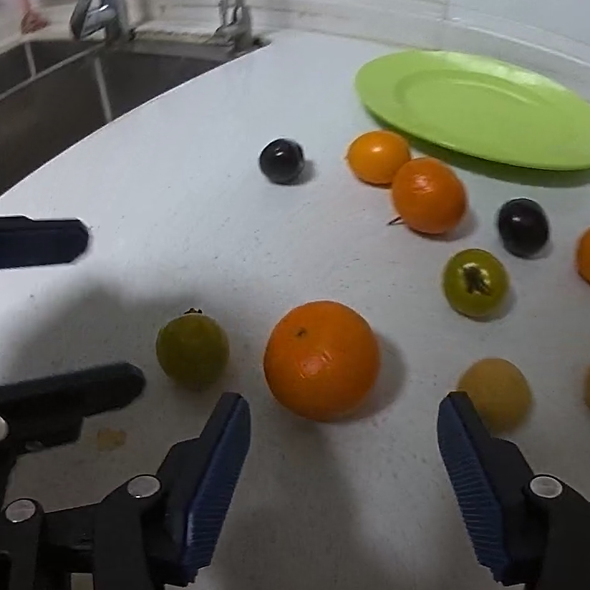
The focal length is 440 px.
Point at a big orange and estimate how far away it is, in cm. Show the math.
Position in the image: (323, 357)
Endpoints: (292, 411), (350, 308)
Size in pixels = √((350 - 292)² + (411 - 308)²) = 118 px
True size ≈ 3.9 cm
Depth = focal length · true size / size in pixels = 440 · 3.9 / 118 = 14.5 cm
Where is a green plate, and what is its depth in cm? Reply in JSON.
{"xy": [474, 105], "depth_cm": 33.7}
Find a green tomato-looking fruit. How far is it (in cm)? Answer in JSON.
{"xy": [192, 347], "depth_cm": 14.9}
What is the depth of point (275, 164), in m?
0.242
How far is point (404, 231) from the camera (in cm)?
22.8
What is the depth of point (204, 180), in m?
0.256
